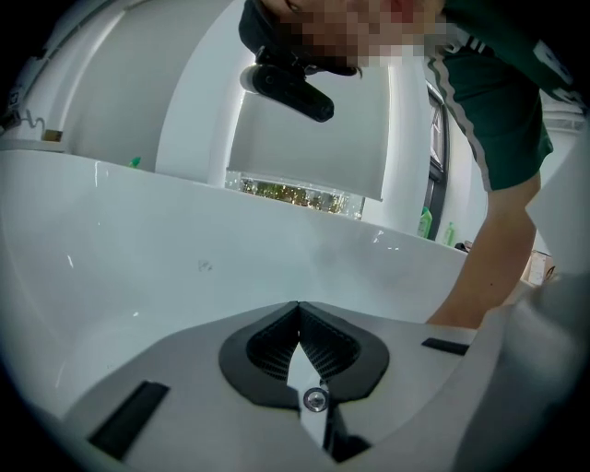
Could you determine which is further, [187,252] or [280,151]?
[280,151]

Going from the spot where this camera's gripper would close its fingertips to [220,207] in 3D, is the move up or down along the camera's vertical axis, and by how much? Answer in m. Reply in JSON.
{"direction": "up", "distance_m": 0.119}

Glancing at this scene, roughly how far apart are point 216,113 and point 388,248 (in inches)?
25.70

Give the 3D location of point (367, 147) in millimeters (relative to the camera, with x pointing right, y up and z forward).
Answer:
(358, 438, 594)

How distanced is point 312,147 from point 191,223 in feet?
1.793

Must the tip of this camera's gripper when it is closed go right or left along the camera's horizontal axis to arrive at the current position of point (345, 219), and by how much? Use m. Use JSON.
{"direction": "right", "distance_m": 0.118}

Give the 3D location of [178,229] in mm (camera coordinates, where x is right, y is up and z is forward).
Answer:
(-317, 14, 308)

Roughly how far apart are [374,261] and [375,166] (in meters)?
0.549

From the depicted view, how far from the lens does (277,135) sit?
0.518 metres

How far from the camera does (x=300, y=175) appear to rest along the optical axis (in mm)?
571

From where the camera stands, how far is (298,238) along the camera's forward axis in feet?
1.116

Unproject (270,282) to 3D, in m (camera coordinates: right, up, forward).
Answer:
(-0.066, -0.123, 0.340)

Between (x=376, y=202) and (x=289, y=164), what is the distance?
20.50 inches

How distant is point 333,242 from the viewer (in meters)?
0.346

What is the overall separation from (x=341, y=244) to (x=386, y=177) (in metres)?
0.584

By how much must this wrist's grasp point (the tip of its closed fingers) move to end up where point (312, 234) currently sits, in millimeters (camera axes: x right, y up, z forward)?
(33, 53, 234)

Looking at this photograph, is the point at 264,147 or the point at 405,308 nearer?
the point at 405,308

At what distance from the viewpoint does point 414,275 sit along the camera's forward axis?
312 millimetres

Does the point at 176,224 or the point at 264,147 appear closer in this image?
the point at 176,224

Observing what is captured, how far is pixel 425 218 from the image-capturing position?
59.9 centimetres

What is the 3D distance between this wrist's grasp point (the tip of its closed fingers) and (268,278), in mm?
249

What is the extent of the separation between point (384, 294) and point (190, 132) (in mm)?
768

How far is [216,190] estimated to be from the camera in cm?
31.0

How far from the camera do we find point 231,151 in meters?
0.508

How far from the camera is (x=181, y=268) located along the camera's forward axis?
0.317 m
